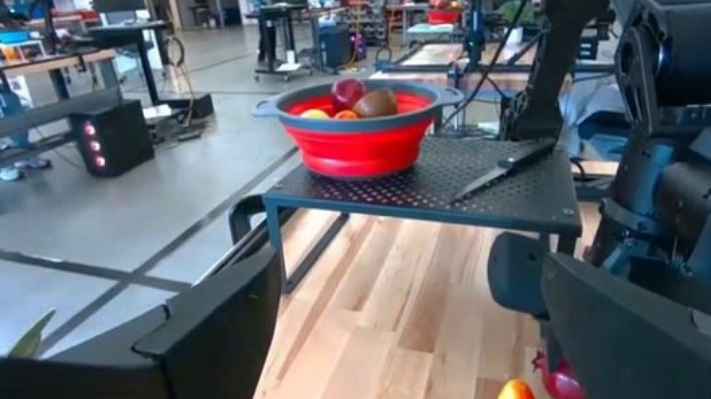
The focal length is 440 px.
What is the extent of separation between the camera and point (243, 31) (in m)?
5.951

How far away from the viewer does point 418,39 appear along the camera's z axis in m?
2.164

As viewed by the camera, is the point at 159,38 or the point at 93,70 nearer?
the point at 93,70

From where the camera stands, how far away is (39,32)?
2960 mm

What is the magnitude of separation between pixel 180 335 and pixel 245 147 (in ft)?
12.099

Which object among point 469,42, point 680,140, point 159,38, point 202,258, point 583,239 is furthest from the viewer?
point 159,38

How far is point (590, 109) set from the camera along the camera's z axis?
79.89 inches

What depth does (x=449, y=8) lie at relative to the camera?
211.6cm

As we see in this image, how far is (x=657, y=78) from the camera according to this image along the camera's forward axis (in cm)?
23.4

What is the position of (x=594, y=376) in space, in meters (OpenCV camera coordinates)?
(0.048, 0.036, 0.084)

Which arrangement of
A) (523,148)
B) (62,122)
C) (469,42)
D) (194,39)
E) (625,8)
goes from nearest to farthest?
1. (625,8)
2. (523,148)
3. (469,42)
4. (62,122)
5. (194,39)

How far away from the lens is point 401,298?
0.509 meters

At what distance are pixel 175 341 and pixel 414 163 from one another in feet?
1.533

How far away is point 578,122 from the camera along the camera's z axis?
6.821 ft

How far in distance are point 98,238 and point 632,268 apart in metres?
2.687

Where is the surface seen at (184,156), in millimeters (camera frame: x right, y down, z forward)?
(-1351, -341, 3526)

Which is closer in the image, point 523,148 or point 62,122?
point 523,148

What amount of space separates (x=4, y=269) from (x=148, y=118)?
1.878m

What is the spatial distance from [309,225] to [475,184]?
313 millimetres

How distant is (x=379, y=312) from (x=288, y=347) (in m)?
0.107

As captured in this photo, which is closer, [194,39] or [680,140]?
[680,140]

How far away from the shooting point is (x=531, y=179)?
0.457m

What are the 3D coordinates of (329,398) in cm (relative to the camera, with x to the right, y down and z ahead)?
(-2.3, 18.0, 39.3)
